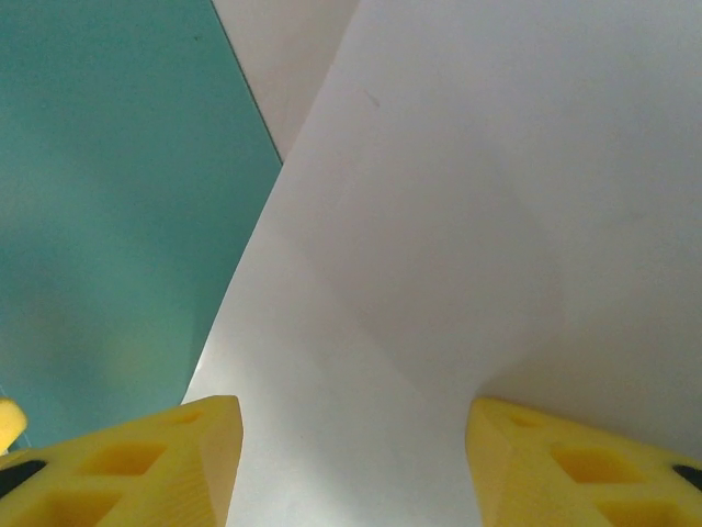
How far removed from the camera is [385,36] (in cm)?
7.5

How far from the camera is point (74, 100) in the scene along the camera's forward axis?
4.92 inches

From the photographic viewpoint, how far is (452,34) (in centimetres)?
7.0

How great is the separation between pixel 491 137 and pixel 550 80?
1.2cm

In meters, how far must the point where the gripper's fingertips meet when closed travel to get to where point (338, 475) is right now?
0.036

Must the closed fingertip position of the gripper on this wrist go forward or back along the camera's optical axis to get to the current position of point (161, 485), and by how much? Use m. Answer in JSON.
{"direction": "back", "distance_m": 0.036}

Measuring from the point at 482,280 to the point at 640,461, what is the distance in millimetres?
37

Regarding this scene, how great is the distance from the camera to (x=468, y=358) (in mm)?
87

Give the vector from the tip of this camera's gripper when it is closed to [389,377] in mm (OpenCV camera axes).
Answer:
(8, -8, 5)

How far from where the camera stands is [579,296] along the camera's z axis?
73 mm

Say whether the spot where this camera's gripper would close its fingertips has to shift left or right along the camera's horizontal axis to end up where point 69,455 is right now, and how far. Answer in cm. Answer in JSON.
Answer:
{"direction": "left", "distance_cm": 4.4}

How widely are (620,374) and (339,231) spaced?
0.059 m

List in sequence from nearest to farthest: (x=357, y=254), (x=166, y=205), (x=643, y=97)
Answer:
(x=643, y=97), (x=357, y=254), (x=166, y=205)

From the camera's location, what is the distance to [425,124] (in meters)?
0.077

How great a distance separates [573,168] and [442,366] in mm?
46

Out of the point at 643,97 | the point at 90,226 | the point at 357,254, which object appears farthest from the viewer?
the point at 90,226

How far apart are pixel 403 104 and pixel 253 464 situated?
4.66 inches

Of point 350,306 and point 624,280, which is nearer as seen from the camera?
point 624,280

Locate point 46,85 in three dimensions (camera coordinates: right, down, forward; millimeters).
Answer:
(-92, -54, 129)

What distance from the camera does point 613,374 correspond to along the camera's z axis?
74 millimetres

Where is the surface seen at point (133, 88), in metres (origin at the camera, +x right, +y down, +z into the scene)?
(-0.056, -0.046, 0.111)

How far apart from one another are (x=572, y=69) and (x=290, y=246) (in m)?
0.065

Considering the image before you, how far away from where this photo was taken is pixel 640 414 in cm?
7.4

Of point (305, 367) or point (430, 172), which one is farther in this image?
point (305, 367)

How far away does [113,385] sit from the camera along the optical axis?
0.169 metres

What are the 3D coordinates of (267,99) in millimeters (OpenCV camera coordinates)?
(-17, -35, 92)

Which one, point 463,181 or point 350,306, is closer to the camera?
point 463,181
